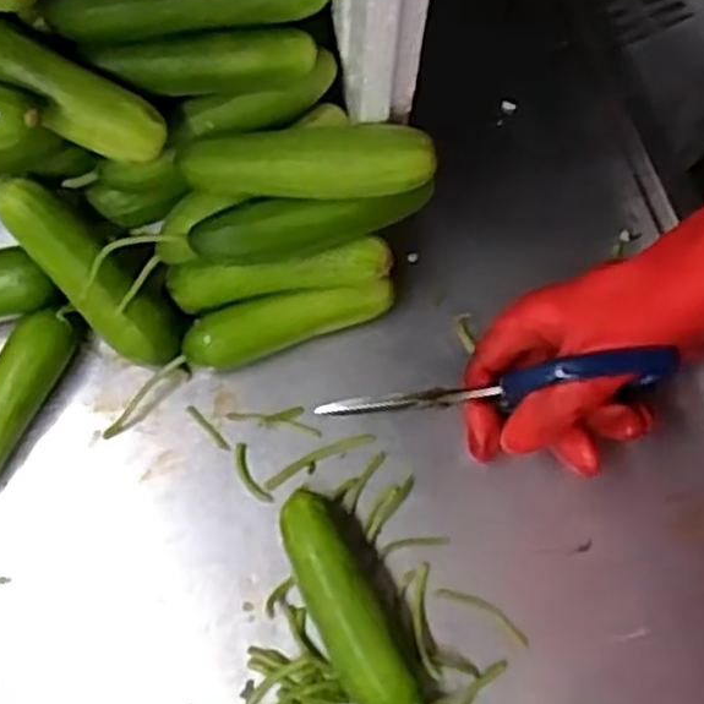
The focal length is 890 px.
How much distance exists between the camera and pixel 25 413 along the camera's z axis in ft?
1.483

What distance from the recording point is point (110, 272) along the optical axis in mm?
434

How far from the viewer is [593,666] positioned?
0.447 metres

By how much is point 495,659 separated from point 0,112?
0.335 meters

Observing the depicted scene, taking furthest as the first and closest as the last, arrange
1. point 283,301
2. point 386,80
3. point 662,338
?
point 283,301 → point 662,338 → point 386,80

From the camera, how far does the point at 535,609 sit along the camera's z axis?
1.488ft

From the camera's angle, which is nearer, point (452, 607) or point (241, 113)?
point (241, 113)

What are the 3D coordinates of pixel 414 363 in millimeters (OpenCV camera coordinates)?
(32, 4, 474)

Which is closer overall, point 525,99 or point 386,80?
point 386,80

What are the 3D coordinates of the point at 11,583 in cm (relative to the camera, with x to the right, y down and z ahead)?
(-17.3, 11.5, 45.5)

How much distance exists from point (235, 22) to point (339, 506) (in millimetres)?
241

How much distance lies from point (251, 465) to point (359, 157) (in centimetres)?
17.8

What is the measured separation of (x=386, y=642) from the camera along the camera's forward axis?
1.370ft

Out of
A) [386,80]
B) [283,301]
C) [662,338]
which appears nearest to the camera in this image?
[386,80]

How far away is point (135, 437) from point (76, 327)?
6.5cm

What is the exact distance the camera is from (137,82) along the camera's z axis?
1.291 feet

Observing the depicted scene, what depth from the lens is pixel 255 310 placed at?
0.452m

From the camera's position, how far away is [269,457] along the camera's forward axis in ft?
1.540

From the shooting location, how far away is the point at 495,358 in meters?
0.440

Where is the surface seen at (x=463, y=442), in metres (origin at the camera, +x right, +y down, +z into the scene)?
(0.056, 0.044, 0.464)

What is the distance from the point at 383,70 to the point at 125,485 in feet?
0.824
